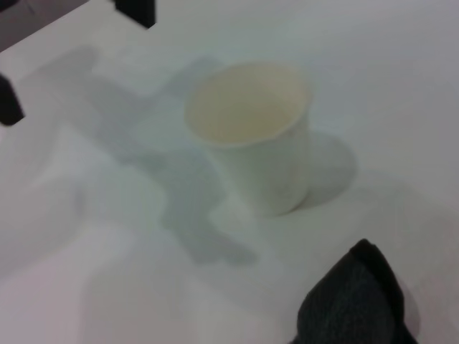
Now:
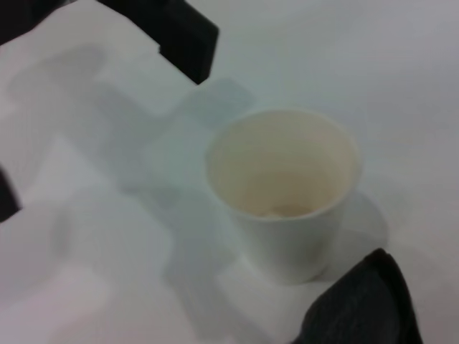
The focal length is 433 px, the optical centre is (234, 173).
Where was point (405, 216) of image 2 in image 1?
[372, 147]
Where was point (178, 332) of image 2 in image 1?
[184, 265]
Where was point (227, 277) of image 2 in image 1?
[222, 218]
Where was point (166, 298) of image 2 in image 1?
[172, 241]
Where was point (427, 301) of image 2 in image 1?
[395, 211]
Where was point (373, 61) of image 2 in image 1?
[335, 25]
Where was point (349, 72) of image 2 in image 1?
[315, 36]
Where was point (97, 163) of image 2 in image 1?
[99, 144]
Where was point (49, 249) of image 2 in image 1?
[65, 218]
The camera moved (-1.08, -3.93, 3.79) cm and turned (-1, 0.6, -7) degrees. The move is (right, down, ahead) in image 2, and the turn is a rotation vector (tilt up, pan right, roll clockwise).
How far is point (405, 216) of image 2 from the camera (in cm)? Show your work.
In image 1: (372, 147)
Lens distortion: small
Corrected for the turn = (372, 147) rotated by (1, -0.6, 7) degrees = (370, 156)
Disparity in y = 156 − 216 = -60 px
Pixels from centre = 156 − 173 = -17 px
Depth = (focal length × move down − pixels from centre × move ahead) / disparity = (433 × (-3.93) − (-17) × 3.79) / (-60) = (-1701.69 − (-64.43)) / (-60) = -1637.26 / (-60) = 27.3 cm
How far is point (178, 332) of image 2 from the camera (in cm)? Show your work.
In image 1: (184, 265)
Lens distortion: small
Corrected for the turn = (184, 265) rotated by (1, -0.6, 7) degrees = (169, 250)
Disparity in y = 250 − 332 = -82 px
Pixels from centre = 250 − 173 = 77 px
Depth = (focal length × move down − pixels from centre × move ahead) / disparity = (433 × (-3.93) − 77 × 3.79) / (-82) = (-1701.69 − 291.83) / (-82) = -1993.52 / (-82) = 24.3 cm
